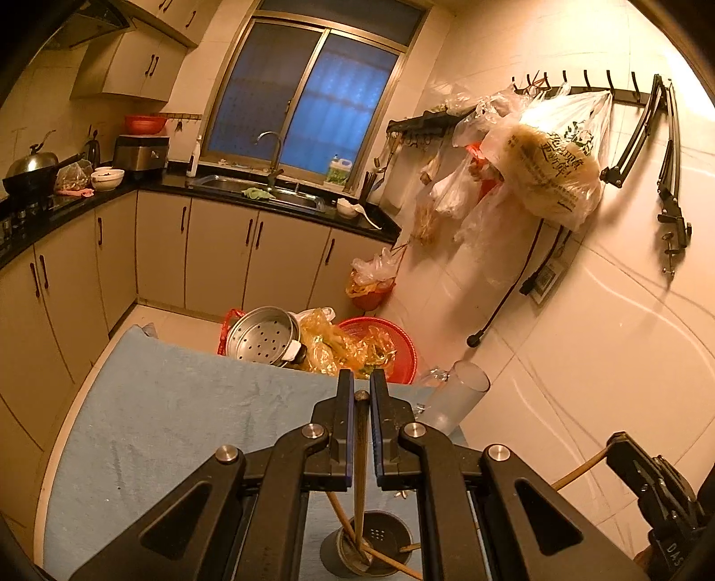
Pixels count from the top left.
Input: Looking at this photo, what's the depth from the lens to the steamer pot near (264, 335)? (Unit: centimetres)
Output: Somewhere near 83.8 cm.
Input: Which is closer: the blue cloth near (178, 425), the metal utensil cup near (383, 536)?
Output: It's the metal utensil cup.
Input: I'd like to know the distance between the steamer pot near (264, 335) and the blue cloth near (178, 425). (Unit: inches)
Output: Straight line: 20.9 in.
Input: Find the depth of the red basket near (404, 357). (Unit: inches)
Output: 35.8 in or so.
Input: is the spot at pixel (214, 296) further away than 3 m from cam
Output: No.
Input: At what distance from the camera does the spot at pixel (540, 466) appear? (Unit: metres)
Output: About 0.397 m.
